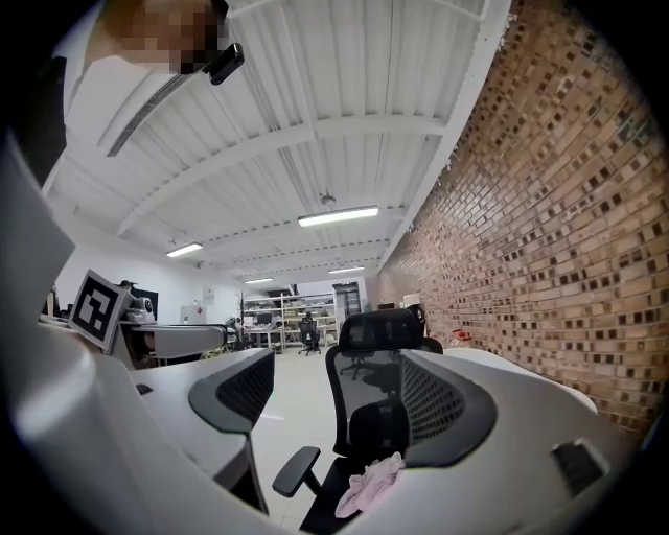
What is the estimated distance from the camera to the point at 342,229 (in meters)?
3.530

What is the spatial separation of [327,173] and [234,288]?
5.492 metres

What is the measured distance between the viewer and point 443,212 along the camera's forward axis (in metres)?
1.556

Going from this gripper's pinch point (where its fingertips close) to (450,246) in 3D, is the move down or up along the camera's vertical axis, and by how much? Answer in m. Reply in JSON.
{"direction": "up", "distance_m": 0.323}

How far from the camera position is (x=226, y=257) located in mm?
4246

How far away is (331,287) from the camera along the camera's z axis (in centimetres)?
528.4

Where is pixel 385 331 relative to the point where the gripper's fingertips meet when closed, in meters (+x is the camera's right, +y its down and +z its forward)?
(0.216, 0.216, 0.542)

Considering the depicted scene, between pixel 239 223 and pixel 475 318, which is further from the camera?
pixel 239 223

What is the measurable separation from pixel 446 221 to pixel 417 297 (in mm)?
1338

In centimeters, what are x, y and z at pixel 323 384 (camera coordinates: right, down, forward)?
(-22.0, 184.0, 222.6)

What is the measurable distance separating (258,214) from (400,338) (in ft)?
9.627

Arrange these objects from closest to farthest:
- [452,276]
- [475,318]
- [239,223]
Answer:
[475,318]
[452,276]
[239,223]

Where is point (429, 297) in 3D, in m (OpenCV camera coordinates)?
(1.393, 0.412, 2.186)

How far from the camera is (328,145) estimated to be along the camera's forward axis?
1.526 metres

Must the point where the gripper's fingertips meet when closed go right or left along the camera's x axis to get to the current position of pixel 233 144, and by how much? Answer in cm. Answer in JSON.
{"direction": "left", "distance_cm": 113.4}

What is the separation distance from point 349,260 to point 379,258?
40.56 inches

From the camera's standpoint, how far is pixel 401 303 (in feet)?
10.543

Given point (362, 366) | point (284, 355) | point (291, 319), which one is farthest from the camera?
point (291, 319)

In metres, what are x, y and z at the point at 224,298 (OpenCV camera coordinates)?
(-3.963, 0.991, 4.822)

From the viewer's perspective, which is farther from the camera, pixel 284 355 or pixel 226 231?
pixel 284 355

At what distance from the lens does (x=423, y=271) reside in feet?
7.526

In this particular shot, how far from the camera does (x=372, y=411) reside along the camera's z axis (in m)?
0.535

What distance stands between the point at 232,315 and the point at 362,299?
4.723 m

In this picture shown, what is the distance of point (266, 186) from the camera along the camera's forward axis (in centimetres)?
201.6

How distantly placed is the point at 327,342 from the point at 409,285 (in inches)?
133.06

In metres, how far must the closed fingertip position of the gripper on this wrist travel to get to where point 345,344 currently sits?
0.624

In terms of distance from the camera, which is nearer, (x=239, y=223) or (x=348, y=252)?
(x=239, y=223)
